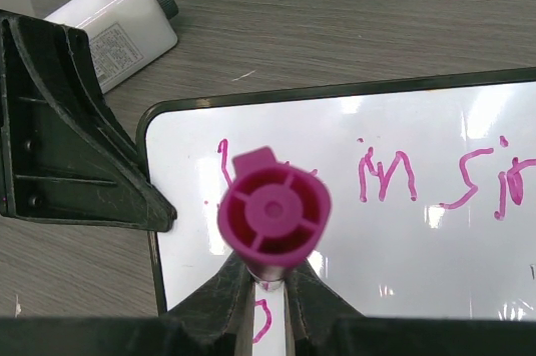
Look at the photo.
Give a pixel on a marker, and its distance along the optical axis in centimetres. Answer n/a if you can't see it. (274, 209), 6 centimeters
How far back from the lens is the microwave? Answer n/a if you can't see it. n/a
